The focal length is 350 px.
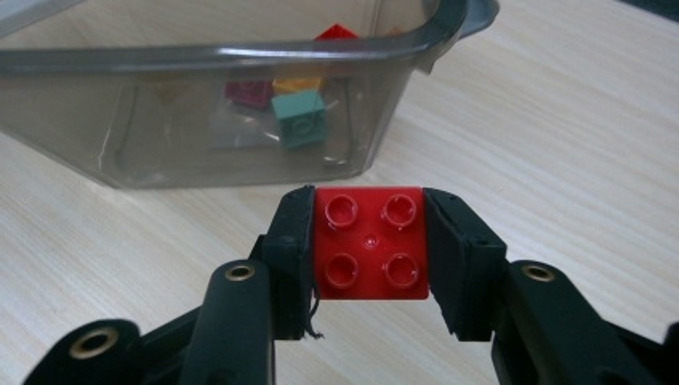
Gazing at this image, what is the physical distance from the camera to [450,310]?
79mm

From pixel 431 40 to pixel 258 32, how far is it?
0.676 feet

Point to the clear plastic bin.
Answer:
[241, 61]

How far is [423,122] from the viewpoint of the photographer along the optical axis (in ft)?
0.873

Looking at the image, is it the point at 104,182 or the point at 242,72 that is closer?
the point at 242,72

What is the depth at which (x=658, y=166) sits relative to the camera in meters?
0.254

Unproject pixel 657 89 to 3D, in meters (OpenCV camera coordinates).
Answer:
(0.264, -0.085, 0.287)

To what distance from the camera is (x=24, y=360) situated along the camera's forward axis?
193 millimetres

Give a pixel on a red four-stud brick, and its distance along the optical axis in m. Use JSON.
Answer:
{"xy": [369, 243], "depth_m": 0.096}

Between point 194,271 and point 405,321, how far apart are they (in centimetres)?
13.2

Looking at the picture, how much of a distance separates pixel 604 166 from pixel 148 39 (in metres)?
0.367

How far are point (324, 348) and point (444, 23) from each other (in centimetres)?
17.3

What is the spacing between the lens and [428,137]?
0.261m

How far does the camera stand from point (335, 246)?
96mm

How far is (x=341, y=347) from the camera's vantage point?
198 millimetres

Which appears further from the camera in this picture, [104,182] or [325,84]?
[104,182]

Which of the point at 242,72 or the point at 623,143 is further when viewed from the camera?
the point at 623,143

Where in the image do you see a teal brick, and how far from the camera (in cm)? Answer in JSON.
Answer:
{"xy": [300, 117], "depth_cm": 16.4}

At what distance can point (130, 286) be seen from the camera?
0.211m

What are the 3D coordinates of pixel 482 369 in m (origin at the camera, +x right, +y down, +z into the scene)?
(0.081, 0.100, 0.194)
